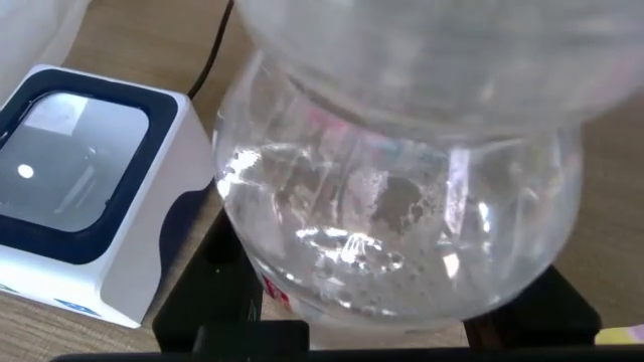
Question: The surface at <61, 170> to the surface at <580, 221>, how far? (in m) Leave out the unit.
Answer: 0.289

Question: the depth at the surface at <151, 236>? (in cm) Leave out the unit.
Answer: 14.5

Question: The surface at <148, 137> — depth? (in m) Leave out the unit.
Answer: 0.146

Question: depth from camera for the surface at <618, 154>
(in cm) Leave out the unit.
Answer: 23.3

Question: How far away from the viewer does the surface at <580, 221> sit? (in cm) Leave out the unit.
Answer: 20.5

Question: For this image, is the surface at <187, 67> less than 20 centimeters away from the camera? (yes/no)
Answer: no

